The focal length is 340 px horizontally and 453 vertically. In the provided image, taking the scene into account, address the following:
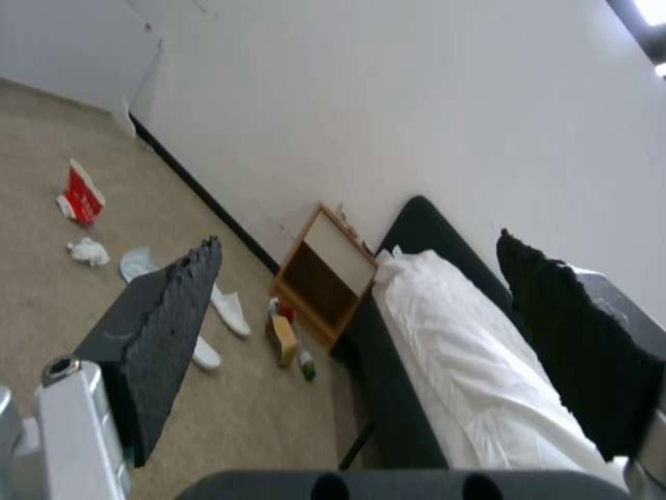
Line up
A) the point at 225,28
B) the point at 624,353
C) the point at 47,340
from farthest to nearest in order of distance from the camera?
the point at 225,28 > the point at 47,340 > the point at 624,353

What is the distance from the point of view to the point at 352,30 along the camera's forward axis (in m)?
1.863

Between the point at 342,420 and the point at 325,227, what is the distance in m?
0.694

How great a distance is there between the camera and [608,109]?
6.243ft

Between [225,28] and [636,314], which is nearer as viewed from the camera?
[636,314]

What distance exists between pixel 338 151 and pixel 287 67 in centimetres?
45.3

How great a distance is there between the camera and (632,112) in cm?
190.6

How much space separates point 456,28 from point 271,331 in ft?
5.124

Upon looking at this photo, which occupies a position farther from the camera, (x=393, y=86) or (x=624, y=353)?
(x=393, y=86)

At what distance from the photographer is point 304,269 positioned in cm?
178.1

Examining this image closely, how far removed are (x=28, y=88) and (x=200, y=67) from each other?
2.587ft

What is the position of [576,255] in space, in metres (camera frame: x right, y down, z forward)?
(1.485, 0.031, 2.053)

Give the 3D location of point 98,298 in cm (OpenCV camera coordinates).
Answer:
(-57.6, 9.3, 81.9)

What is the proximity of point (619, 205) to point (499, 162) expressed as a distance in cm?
75.3

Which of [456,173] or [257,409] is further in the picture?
[456,173]

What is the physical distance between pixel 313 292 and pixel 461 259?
0.905 metres

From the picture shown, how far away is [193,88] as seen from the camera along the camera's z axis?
188.2cm

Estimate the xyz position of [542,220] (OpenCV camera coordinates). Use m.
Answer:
(1.253, -0.127, 2.023)

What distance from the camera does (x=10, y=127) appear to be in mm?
1038

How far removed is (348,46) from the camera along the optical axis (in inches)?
73.84

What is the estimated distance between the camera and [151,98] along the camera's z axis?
6.136 feet

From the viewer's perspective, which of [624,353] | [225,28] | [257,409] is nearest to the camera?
[624,353]

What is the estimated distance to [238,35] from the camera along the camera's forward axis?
73.74 inches
